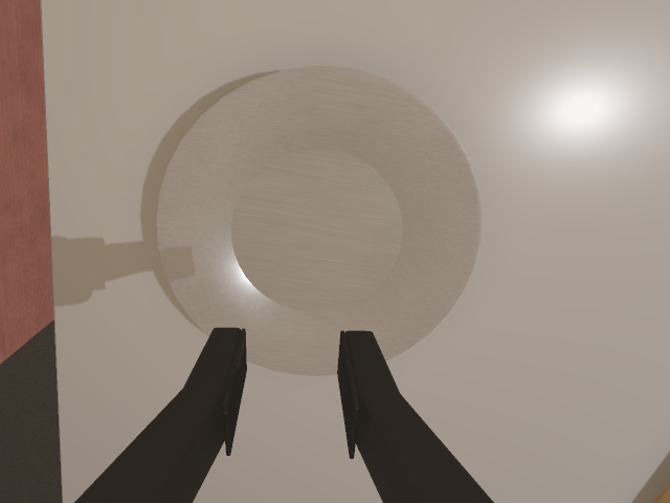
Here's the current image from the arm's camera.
the point at column 128, row 303 camera depth - 22 centimetres
less depth (the point at column 433, row 367 vs the point at column 385, row 29) - the point at column 385, row 29
line length the point at column 312, row 288 to the plate at column 319, row 217 - 4 centimetres
the plate at column 319, row 217 distance to camera - 21 centimetres
depth to the point at column 312, row 288 - 22 centimetres
